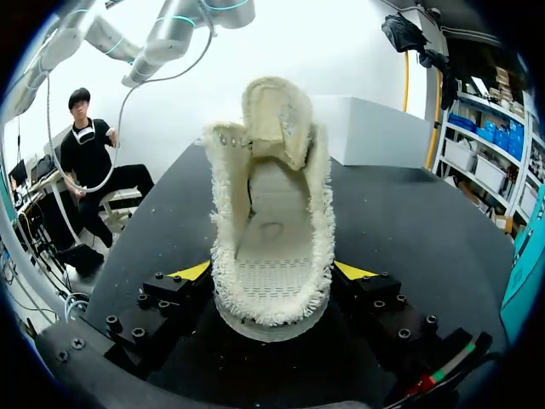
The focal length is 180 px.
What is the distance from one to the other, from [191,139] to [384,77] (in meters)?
1.980

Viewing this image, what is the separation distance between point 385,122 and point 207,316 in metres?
0.422

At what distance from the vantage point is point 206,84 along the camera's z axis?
1159mm

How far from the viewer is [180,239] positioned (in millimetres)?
157

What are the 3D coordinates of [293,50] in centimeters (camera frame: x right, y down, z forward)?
(16.5, -126.9, 110.2)

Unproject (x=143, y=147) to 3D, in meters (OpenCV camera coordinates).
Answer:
(-1.210, -0.507, 1.298)

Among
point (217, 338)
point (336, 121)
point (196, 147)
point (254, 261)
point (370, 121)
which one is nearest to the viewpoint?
point (217, 338)

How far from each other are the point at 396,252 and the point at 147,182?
1479 mm

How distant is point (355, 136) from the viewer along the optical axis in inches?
12.25

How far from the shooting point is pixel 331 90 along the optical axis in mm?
1318

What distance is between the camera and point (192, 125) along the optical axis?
4.331ft

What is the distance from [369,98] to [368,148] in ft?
5.065

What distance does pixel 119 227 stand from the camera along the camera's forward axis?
1221 mm

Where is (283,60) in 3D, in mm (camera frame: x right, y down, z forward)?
(85, -1175, 1144)

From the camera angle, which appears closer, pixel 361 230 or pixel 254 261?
pixel 254 261

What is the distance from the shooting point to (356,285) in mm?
72

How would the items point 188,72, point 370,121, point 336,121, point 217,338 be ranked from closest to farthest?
point 217,338, point 370,121, point 336,121, point 188,72

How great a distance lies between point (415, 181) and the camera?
300mm

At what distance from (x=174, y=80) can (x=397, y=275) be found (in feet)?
5.597

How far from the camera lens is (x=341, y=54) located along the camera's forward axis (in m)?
1.128

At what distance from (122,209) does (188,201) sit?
2.009 meters

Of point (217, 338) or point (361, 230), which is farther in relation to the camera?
point (361, 230)

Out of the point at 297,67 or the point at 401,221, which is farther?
the point at 297,67
